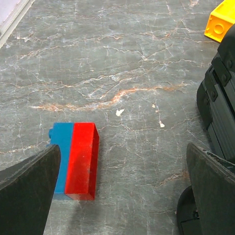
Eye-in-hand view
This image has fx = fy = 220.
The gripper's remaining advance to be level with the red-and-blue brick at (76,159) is 12 mm.
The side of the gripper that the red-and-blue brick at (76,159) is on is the left.
